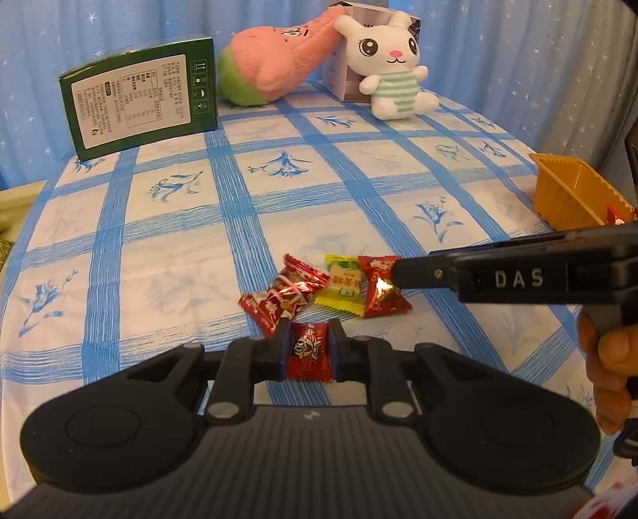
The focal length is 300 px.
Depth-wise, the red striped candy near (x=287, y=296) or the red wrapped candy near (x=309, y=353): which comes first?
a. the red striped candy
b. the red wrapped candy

b

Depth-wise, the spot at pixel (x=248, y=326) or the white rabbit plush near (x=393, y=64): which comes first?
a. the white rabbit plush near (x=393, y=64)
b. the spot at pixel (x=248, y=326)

b

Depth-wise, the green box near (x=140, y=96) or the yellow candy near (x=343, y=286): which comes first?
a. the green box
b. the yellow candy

b

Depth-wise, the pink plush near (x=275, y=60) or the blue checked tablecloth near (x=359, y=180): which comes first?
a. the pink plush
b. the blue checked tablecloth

b

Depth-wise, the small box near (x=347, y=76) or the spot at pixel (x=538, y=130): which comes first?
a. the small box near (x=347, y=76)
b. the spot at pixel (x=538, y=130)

a

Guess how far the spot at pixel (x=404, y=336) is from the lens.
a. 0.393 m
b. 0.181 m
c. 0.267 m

b

